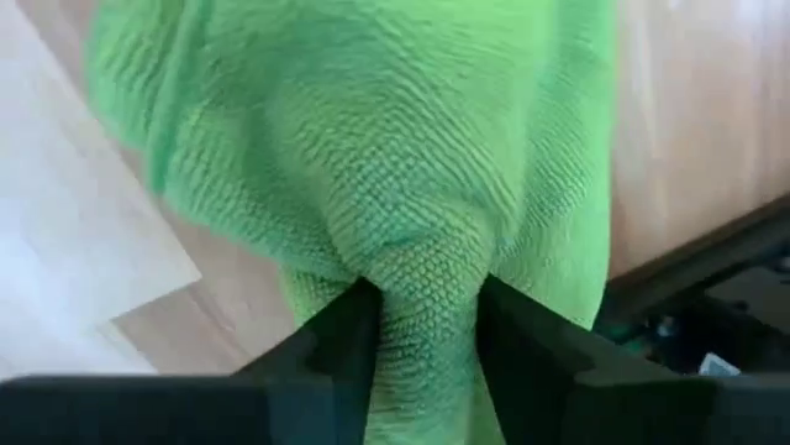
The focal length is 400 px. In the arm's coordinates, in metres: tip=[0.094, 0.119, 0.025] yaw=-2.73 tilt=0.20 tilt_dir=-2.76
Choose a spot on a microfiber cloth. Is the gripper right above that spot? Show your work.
Microfiber cloth: at (372, 134)
Going straight down, the gripper lands at: (434, 291)
Error right in the image ≈ -0.016 m
Error up in the image ≈ 0.043 m
Image right, in the arm's axes = (cos(yaw), sin(yaw)) = (cos(-2.73), sin(-2.73)) = (-0.916, -0.400)
Image up, in the arm's axes = (-sin(yaw), cos(yaw)) = (0.400, -0.916)
Move = error right * image right + error up * image up = -0.016 * (-0.916, -0.400) + 0.043 * (0.400, -0.916) = (0.032, -0.033) m
Target = tip + move = (0.094, 0.119) + (0.032, -0.033) = (0.126, 0.086) m
Length of the move = sqrt(0.032^2 + (-0.033)^2) = 0.046 m
Lined up (within 0.02 m)? 0.046 >= 0.02, so no
